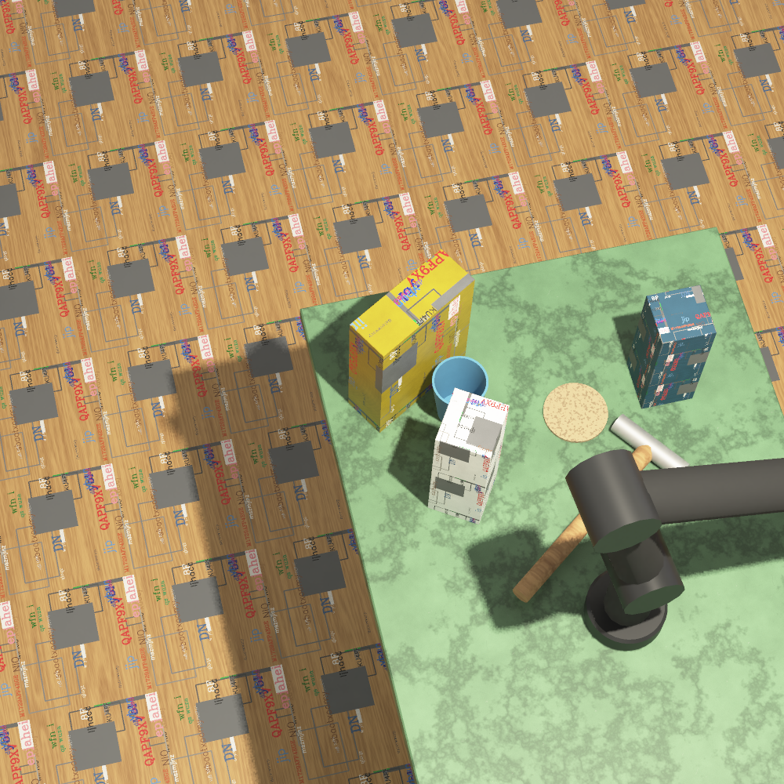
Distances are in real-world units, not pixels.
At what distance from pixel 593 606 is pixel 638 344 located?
1.156 feet

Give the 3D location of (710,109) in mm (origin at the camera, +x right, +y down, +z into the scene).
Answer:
(607, -539, 3836)

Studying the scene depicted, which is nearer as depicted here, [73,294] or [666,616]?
[666,616]

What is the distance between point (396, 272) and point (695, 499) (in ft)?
5.140

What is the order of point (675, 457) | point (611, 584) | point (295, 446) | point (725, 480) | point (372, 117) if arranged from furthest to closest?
point (372, 117) → point (295, 446) → point (675, 457) → point (611, 584) → point (725, 480)

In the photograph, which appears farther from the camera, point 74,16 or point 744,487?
point 74,16

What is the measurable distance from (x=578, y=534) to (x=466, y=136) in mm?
1401

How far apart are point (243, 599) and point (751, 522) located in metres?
1.072

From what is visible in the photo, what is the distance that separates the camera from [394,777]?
3.257m

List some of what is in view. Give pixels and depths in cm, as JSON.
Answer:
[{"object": "cup", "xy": [459, 378], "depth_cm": 263.6}, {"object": "box", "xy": [408, 339], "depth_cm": 246.7}]

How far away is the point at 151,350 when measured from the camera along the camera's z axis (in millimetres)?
3582

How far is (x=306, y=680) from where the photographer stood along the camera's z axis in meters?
3.323

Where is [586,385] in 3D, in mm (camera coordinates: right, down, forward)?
(259, -9, 2679)

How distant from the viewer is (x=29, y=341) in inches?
141.05

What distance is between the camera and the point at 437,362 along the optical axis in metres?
2.614

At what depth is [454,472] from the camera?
2.474 metres

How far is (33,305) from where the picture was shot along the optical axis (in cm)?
361.4

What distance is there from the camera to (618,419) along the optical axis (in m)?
2.633
